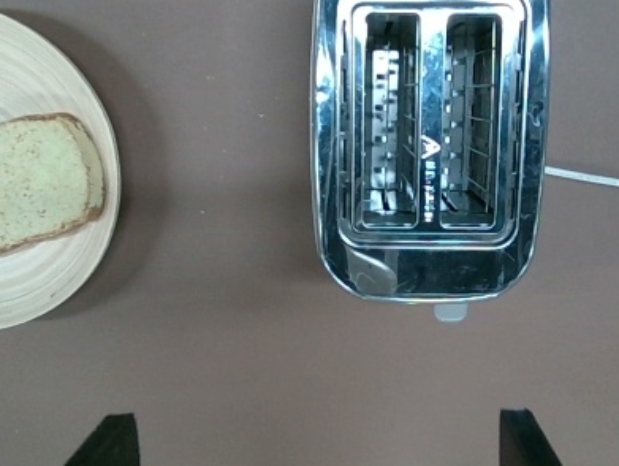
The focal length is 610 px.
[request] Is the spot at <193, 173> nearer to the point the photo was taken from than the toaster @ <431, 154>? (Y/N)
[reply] N
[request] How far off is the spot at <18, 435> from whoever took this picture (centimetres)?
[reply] Maybe 67.9 centimetres.
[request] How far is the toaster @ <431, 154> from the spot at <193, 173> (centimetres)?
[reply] Close to 27.8 centimetres.
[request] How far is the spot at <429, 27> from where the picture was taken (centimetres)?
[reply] The depth is 38.3 centimetres.
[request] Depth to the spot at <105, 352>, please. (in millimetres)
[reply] The spot at <105, 352> sits about 650 millimetres away.
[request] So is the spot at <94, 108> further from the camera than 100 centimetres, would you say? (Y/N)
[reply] N
